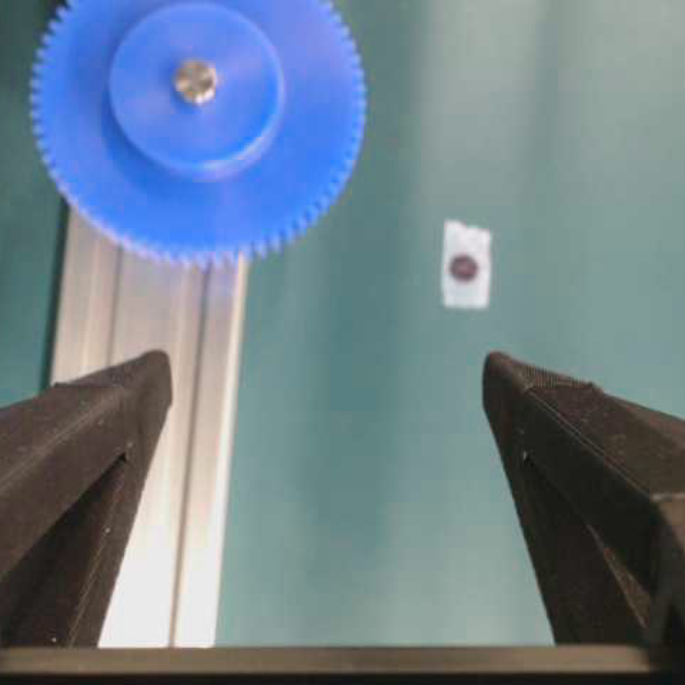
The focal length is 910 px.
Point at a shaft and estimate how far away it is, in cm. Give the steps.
Pixel: (193, 80)
Opposite edges: (177, 71), (216, 91)
Size in the image = sqrt((216 - 177)**2 + (91 - 71)**2) = 44 px
Real size ~ 1.2 cm
Distance = focal length * real size / size in the image = 910 * 1.2 / 44 = 24.8 cm
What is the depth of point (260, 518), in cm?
30.7
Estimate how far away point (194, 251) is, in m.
0.264
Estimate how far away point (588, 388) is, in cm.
13.6
